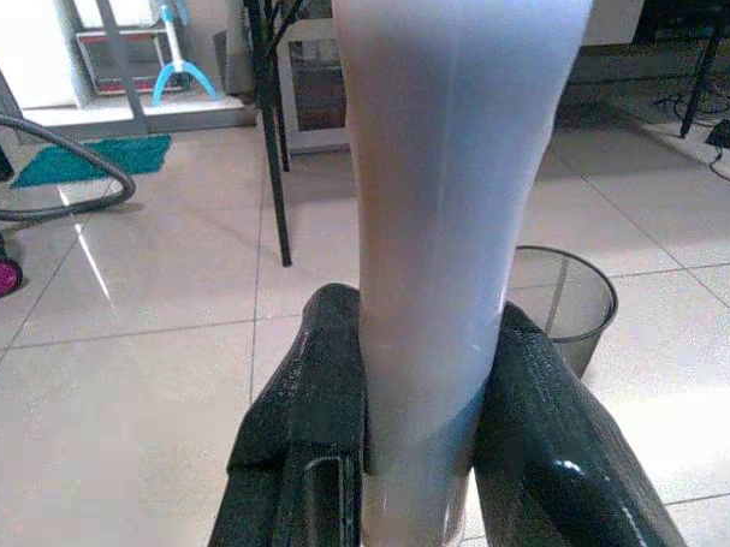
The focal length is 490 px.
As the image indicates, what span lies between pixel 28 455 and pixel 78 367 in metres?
0.186

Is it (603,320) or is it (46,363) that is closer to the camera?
(603,320)

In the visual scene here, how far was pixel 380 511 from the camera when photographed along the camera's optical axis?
0.084 metres

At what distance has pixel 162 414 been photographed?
87.4 centimetres

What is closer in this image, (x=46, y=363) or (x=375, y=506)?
(x=375, y=506)

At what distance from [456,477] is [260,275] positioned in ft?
3.692

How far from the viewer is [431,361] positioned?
2.49 inches

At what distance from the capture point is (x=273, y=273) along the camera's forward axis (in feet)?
3.876

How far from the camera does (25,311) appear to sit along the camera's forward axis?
1096 mm

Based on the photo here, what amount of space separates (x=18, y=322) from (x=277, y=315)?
1.855ft

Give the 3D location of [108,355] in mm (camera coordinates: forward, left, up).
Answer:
(987, 516, -165)

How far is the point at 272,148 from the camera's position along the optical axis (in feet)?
3.352

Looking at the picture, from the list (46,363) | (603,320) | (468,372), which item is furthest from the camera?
(46,363)

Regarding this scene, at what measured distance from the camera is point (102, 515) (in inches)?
29.16

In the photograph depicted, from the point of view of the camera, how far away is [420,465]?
0.075 meters

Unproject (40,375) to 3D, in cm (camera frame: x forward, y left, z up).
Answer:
(95.0, 63.0, -19.8)

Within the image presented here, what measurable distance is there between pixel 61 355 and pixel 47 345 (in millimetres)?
52

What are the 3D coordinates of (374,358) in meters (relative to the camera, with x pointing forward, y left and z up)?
(0.067, -0.001, -0.012)

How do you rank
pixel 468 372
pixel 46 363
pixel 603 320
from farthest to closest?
pixel 46 363, pixel 603 320, pixel 468 372

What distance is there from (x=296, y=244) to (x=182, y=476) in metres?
0.644

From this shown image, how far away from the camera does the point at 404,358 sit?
6.4 centimetres

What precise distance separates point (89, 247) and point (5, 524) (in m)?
0.739
